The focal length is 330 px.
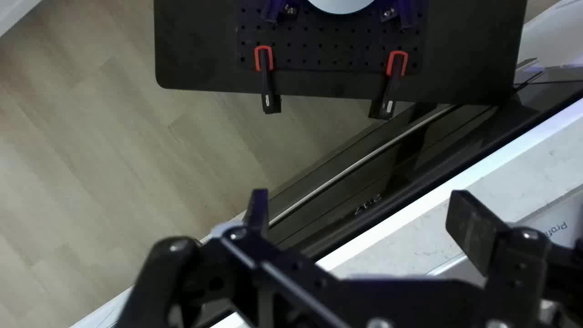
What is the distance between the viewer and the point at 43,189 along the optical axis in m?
1.579

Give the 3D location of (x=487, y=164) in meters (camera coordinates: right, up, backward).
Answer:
(0.236, 0.001, -0.407)

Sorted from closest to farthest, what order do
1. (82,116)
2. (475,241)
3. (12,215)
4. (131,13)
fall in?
(475,241)
(131,13)
(82,116)
(12,215)

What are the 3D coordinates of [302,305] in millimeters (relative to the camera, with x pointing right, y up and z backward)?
(2, -34, -80)

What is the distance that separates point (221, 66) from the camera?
0.589 m

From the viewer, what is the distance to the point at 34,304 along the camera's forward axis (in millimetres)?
1688

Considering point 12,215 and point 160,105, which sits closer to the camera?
point 160,105

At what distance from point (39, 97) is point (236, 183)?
959 millimetres

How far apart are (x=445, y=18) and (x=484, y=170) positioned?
0.284 meters

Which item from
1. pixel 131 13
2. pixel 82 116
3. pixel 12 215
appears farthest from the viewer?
pixel 12 215

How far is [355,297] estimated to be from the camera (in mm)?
78

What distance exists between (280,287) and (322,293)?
0.012 m

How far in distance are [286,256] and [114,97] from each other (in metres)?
1.617

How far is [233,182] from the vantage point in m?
1.499

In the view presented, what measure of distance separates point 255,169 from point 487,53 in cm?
107.1

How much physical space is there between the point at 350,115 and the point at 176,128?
761mm

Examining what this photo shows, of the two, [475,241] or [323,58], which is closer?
[475,241]

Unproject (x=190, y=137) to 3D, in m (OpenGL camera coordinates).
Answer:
(-0.459, 0.121, -1.477)

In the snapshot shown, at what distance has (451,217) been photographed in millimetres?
156

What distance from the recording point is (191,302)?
111mm

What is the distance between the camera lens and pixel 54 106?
1500 mm

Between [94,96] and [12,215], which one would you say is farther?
[12,215]

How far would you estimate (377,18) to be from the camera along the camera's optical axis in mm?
539
